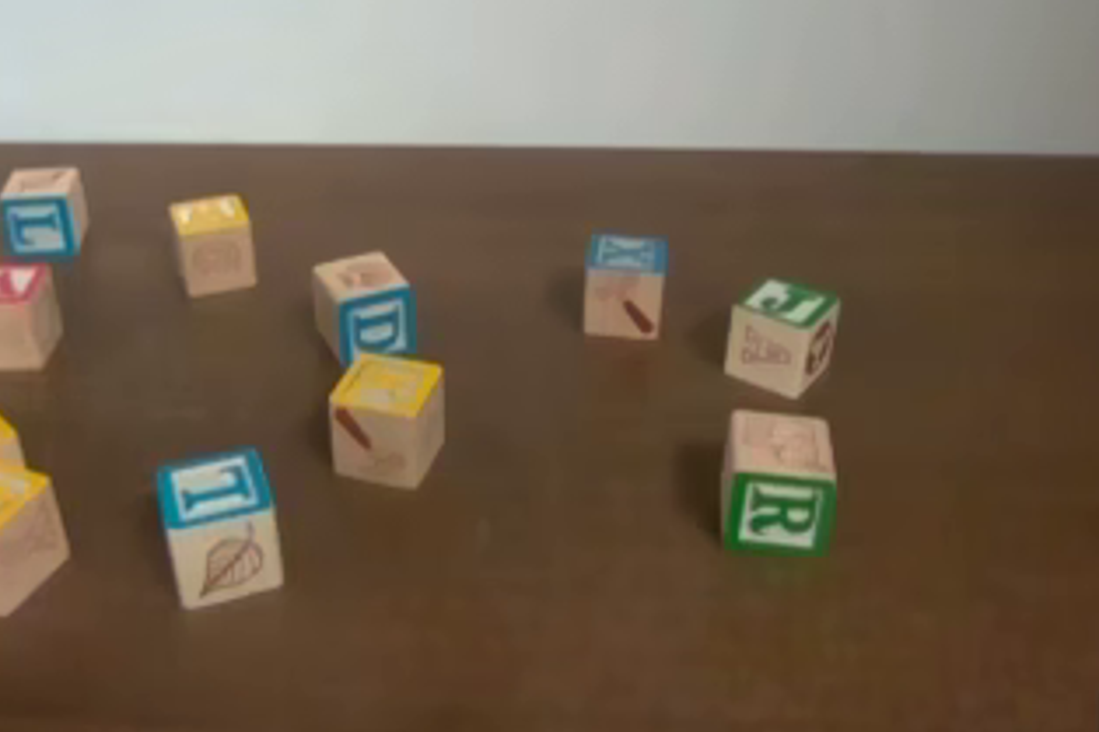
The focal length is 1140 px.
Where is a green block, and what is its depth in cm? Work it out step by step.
Location: (778, 516)
Opposite edges: (728, 510), (832, 519)
Size in the image = sqrt((832 - 728)^2 + (519 - 510)^2) = 104 px
Actual size ≈ 3.1 cm
Distance = focal length * actual size / size in the image = 1140 * 3.1 / 104 = 34.0 cm
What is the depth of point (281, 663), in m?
0.313
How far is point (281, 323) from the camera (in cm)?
46.7
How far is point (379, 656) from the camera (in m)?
0.315
